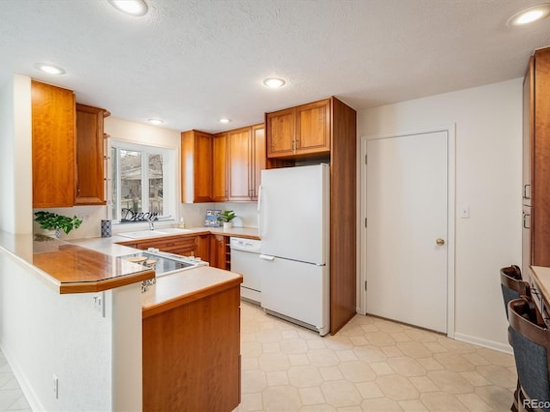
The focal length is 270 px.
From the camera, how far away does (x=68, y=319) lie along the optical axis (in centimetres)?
140

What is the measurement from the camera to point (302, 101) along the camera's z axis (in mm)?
2790

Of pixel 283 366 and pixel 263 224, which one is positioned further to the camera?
pixel 263 224

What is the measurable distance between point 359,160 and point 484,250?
1505 millimetres

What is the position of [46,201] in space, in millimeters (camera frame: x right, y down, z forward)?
(-1988, -39, 2350)

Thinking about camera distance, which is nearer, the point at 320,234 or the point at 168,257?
the point at 168,257

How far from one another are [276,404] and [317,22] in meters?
2.38

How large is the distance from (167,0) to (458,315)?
11.0 ft

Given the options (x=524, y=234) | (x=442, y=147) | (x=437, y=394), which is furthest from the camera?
(x=442, y=147)

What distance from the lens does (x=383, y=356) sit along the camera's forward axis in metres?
2.32

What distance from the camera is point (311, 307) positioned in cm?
272

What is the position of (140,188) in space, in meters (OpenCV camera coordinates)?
(-1.95, -0.26, 3.91)

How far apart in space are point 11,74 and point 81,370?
236cm

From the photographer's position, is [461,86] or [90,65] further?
[461,86]

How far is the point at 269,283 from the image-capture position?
3.08 m

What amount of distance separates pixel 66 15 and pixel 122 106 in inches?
64.3

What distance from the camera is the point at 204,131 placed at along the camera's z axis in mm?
4156

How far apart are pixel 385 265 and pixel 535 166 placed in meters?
1.59

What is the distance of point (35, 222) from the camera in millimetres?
2654

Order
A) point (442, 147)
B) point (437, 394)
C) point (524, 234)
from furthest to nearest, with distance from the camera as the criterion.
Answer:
point (442, 147)
point (524, 234)
point (437, 394)

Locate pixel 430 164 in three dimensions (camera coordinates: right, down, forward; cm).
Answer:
(158, -42, 273)

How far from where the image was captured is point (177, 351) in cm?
132

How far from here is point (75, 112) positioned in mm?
2505
